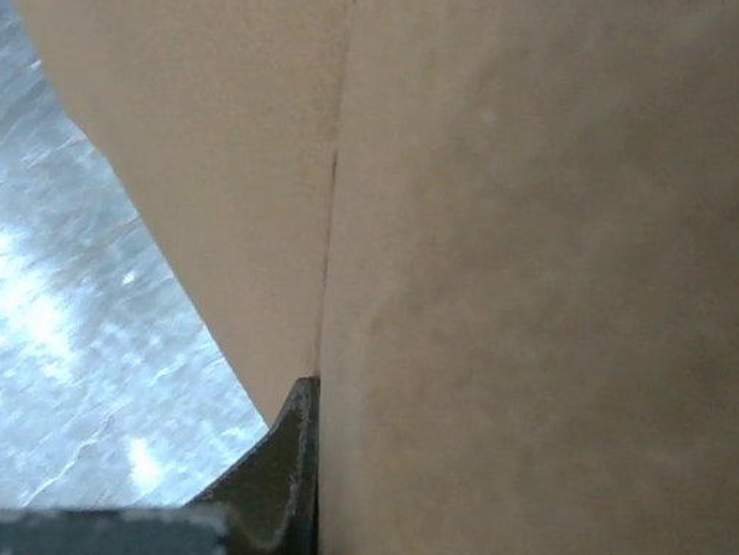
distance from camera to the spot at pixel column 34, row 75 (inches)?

Roughly 13.5 inches from the viewpoint.

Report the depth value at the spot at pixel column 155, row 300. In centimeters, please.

I'd say 39.5 centimeters.

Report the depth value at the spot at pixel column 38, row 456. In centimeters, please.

About 38.2 centimeters.

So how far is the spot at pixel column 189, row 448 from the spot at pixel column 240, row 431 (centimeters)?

That's roughly 3.7 centimeters.

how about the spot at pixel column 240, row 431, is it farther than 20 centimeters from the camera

yep

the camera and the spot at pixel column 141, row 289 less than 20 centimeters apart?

nope

